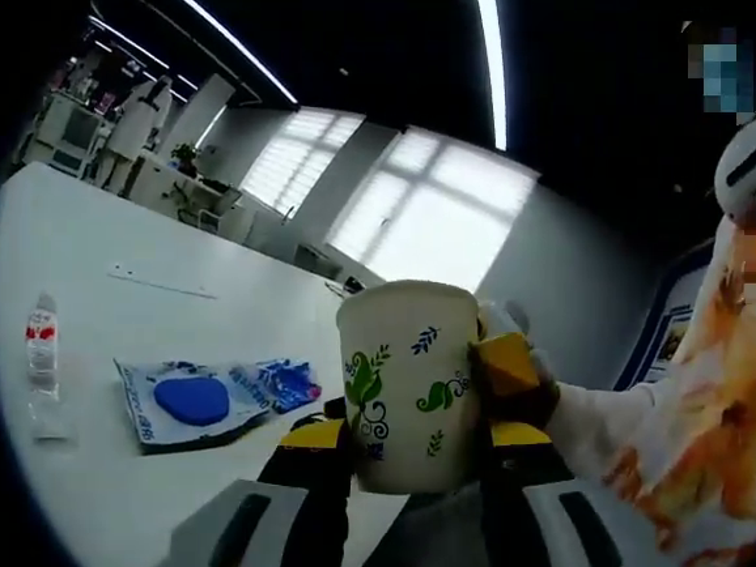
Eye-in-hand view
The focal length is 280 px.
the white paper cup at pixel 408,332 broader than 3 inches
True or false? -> false
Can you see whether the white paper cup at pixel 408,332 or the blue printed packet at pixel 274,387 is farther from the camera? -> blue printed packet
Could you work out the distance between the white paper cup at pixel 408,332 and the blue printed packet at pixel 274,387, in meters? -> 0.360
